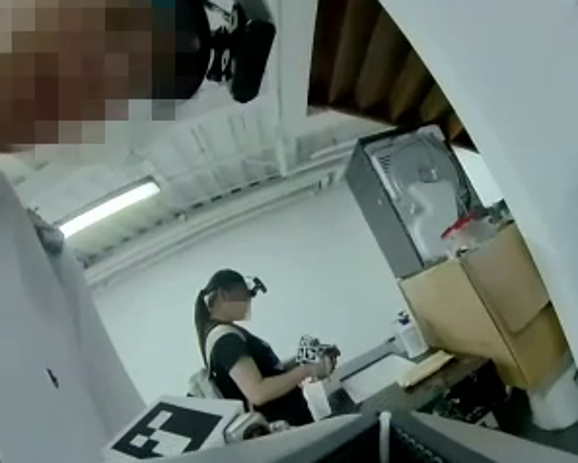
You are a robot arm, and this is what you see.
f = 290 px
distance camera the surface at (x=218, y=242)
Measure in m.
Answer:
3.680 m
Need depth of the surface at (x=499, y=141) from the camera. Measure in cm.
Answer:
63.1 cm
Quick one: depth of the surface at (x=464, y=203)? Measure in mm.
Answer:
1477 mm
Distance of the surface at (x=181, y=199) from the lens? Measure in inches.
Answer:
131.9 in
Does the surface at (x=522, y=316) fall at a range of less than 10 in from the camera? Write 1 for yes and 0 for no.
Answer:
0
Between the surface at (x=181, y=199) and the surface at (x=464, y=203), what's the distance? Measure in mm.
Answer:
2853 mm
